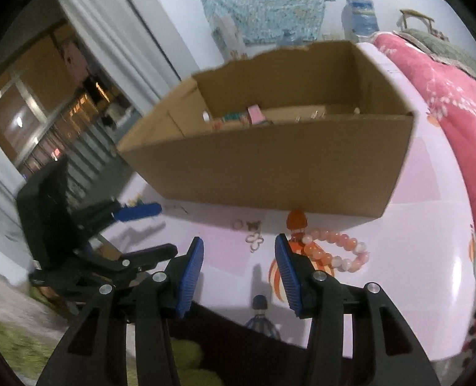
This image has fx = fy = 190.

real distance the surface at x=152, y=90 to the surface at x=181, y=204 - 138.9 centimetres.
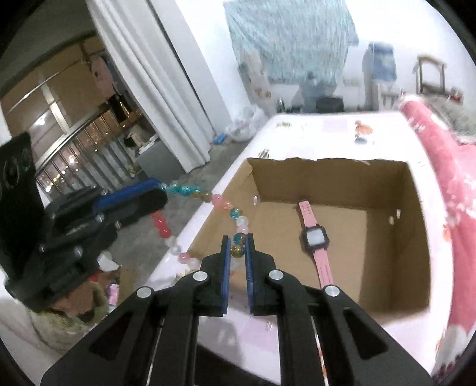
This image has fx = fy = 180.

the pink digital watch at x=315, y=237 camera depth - 28.1 centimetres.
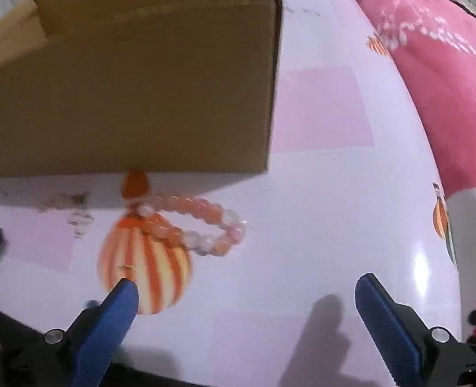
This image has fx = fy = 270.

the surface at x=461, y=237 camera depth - 12.9 centimetres.
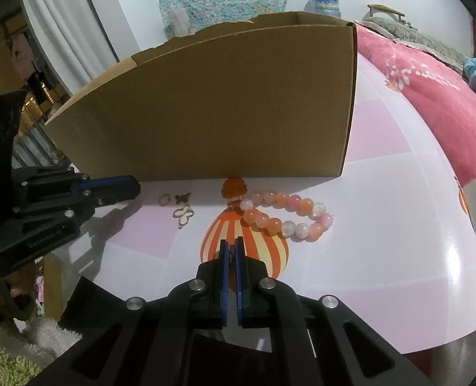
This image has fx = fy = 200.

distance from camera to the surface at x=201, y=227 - 14.7 centimetres.
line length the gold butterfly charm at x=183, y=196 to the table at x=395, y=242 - 16.9 centimetres.
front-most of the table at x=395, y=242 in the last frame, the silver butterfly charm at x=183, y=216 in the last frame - The table.
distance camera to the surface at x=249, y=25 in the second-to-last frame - 8.2 centimetres.
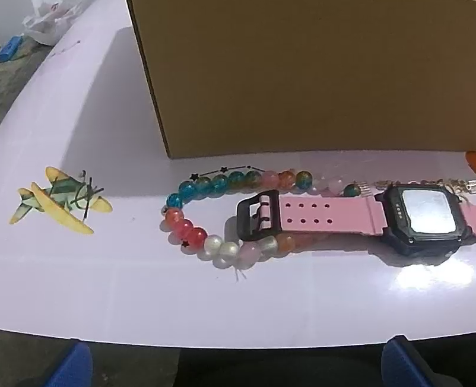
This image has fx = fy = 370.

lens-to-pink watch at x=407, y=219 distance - 17.4 centimetres.
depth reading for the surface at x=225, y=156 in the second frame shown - 158.4 centimetres.
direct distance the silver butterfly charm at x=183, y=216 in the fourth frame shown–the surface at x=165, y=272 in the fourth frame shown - 4.8 centimetres.
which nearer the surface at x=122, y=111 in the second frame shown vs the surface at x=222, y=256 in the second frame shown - The surface at x=222, y=256 in the second frame shown.
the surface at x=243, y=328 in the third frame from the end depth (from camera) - 12.7 centimetres.
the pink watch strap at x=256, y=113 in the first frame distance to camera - 30.5 centimetres.
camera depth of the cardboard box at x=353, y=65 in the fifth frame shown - 16.6 centimetres.
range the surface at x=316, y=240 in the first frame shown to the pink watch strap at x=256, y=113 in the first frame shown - 23.6 centimetres.
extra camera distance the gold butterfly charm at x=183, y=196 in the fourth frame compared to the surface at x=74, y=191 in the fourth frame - 5.0 centimetres.
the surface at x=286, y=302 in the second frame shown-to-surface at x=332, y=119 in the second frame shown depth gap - 49.9 centimetres.
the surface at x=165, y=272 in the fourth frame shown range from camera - 13.0 centimetres.
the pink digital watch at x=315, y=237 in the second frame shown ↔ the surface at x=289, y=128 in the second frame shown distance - 45.8 centimetres.
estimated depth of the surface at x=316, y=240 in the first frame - 15.6 centimetres.
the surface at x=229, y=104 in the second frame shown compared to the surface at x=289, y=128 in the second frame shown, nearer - The surface at x=289, y=128 in the second frame shown.
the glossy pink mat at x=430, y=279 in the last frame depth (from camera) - 16.2 centimetres.
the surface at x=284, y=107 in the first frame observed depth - 30.3 centimetres.
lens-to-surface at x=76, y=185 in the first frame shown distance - 172.1 centimetres.
